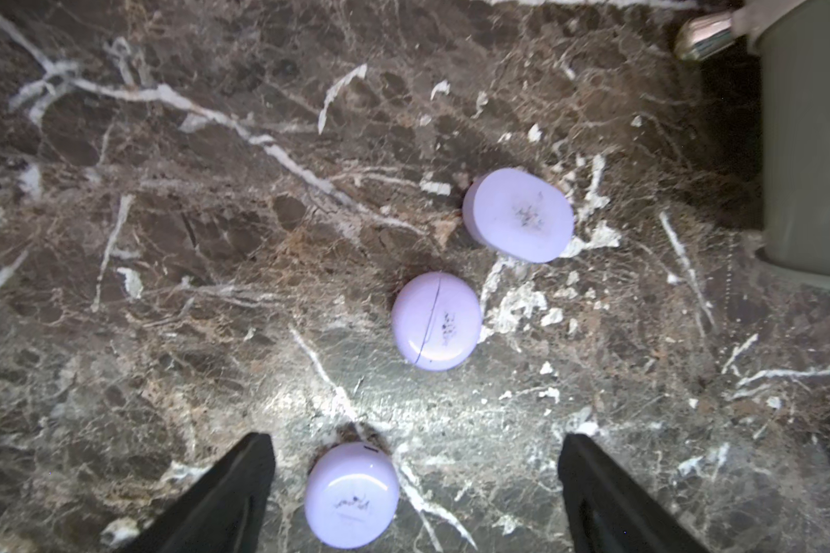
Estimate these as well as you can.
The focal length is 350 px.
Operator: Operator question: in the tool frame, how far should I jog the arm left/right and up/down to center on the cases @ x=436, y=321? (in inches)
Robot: 0.4 right; 0.9 down
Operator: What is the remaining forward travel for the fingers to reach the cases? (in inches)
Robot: 3.3
